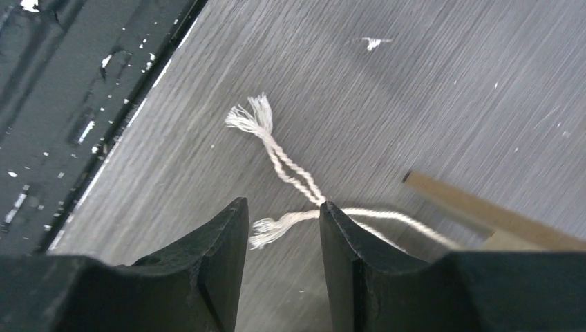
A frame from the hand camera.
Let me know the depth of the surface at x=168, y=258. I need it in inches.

3

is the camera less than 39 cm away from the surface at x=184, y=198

yes

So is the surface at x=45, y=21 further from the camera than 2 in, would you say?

yes

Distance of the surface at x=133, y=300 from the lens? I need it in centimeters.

4

